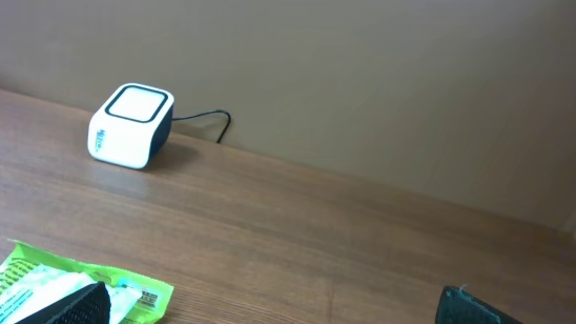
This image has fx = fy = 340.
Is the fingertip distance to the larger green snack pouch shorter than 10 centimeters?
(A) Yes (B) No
B
